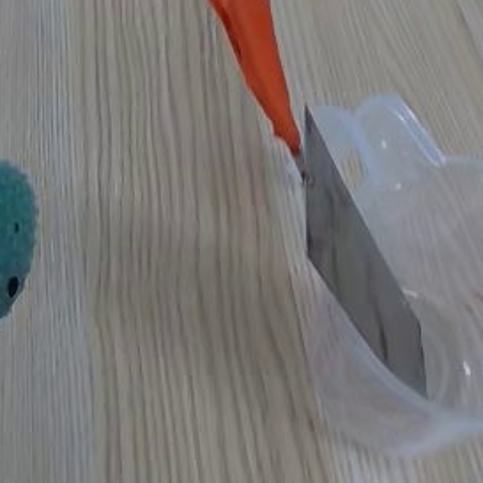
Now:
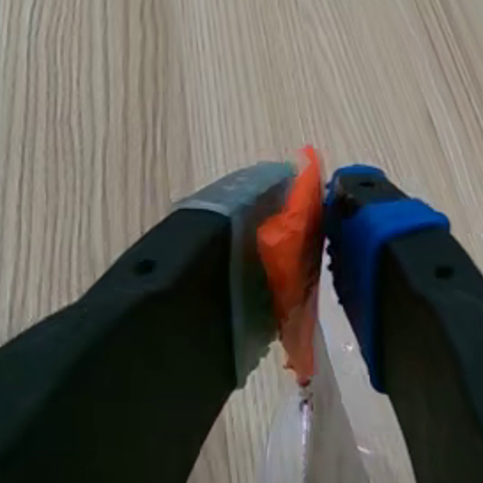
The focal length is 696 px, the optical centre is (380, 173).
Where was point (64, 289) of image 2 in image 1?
[142, 163]
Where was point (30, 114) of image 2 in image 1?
[99, 18]
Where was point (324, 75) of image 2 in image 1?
out of view
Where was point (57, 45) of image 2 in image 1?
out of view
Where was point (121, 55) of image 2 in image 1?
out of view
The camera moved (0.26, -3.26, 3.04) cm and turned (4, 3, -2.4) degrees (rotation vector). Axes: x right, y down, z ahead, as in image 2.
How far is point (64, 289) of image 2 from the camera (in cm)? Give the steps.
Same point in image 1: (142, 163)
Lens distortion: small
With the camera's turn undone = (142, 163) rotated by (-4, -3, 2.4) degrees = (100, 201)
Shift in y = 201 - 289 = -88 px
Pixels from centre = 201 - 173 = 28 px
Depth = (focal length * move down - pixels from centre * move ahead) / shift = (696 * (-3.26) - 28 * 3.04) / (-88) = (-2268.96 - 85.12) / (-88) = -2354.08 / (-88) = 26.8 cm
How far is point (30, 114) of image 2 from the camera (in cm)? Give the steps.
Same point in image 1: (99, 18)
Lens distortion: small
With the camera's turn undone = (99, 18) rotated by (-4, -3, 2.4) degrees = (66, 53)
Shift in y = 53 - 114 = -61 px
Pixels from centre = 53 - 173 = -120 px
Depth = (focal length * move down - pixels from centre * move ahead) / shift = (696 * (-3.26) - (-120) * 3.04) / (-61) = (-2268.96 - (-364.8)) / (-61) = -1904.16 / (-61) = 31.2 cm
